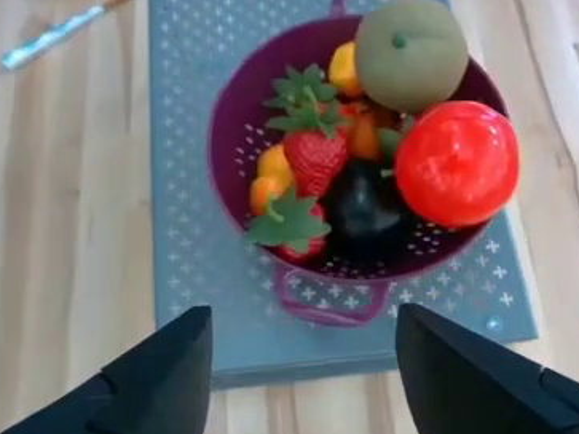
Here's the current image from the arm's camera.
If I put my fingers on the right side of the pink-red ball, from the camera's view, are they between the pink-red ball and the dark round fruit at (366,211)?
no
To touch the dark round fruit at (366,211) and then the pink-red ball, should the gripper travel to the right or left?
right
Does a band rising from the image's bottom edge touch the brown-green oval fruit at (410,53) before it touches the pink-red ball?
no
